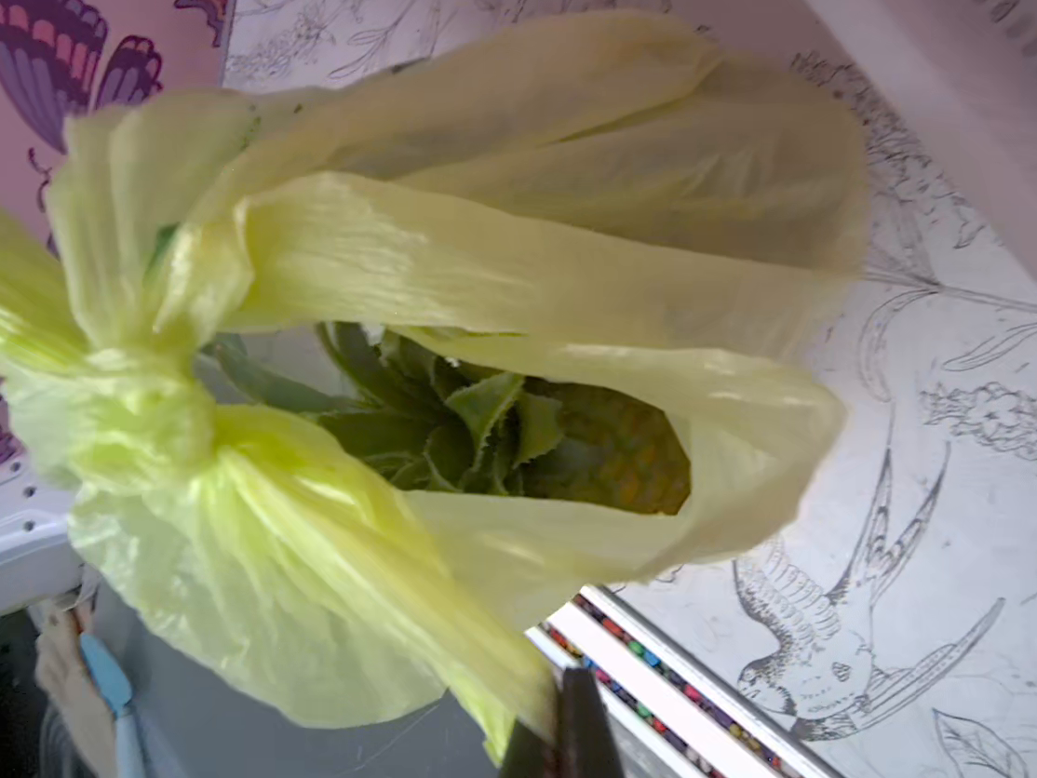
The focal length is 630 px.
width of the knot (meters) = 0.024
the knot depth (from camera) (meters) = 0.101
